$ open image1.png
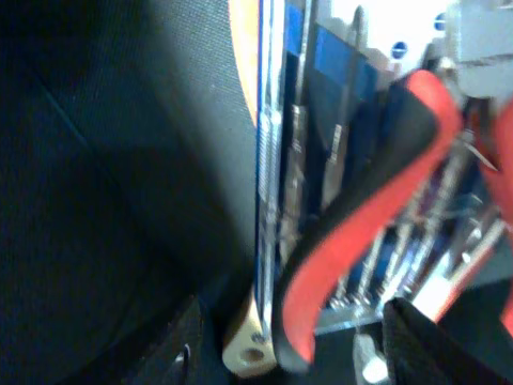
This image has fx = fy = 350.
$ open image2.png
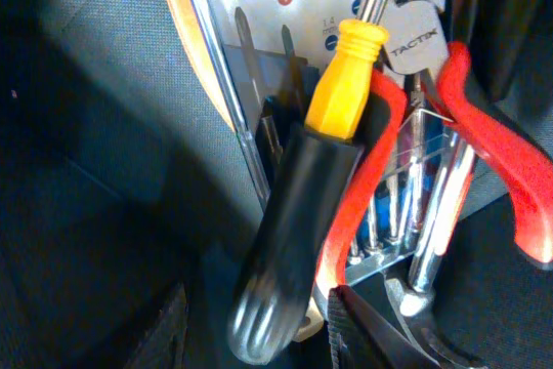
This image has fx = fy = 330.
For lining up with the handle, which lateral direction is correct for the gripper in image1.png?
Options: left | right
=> right
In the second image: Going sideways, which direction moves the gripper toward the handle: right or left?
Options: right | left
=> right
